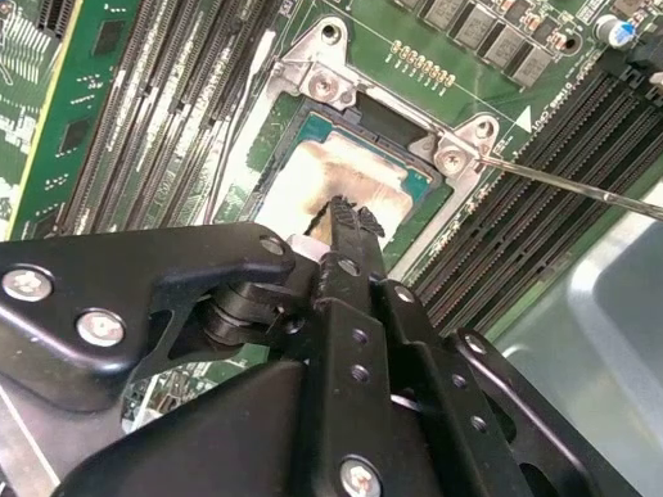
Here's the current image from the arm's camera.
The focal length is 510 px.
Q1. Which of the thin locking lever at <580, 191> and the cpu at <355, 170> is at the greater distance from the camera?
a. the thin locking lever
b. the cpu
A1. b

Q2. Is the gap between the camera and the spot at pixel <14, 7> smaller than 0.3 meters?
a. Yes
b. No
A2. a

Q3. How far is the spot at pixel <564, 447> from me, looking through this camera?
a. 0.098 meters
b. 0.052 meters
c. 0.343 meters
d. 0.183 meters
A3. a

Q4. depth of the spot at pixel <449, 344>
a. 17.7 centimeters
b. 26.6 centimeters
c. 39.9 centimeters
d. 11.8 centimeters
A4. d

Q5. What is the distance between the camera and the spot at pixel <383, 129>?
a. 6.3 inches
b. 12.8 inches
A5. a

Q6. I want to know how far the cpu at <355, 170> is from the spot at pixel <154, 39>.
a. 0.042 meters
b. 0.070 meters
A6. b

